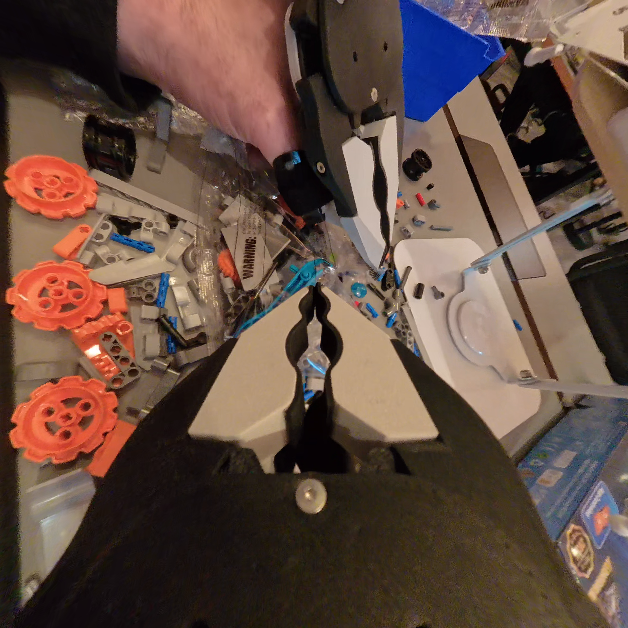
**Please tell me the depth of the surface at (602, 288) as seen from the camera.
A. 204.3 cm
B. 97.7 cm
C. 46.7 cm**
B. 97.7 cm

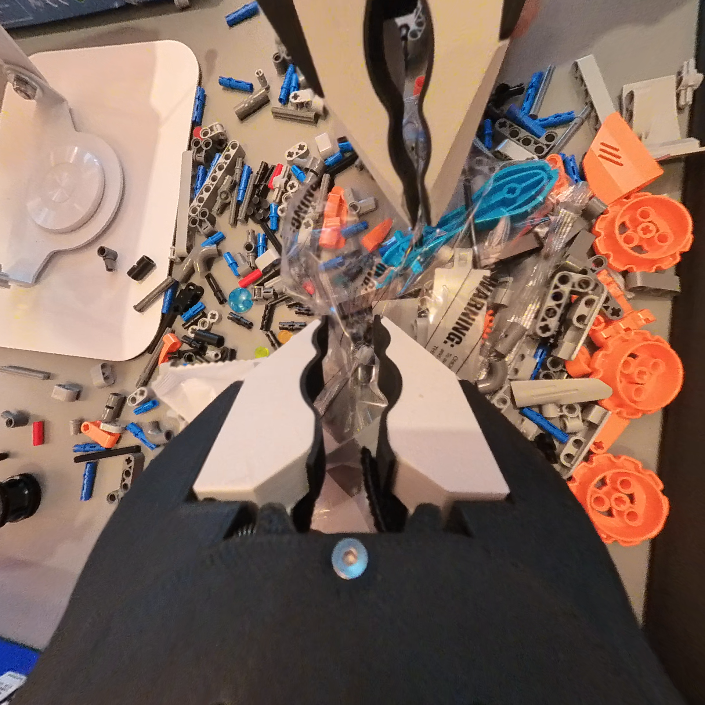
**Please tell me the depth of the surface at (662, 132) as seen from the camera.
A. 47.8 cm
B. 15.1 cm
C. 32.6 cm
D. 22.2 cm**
B. 15.1 cm

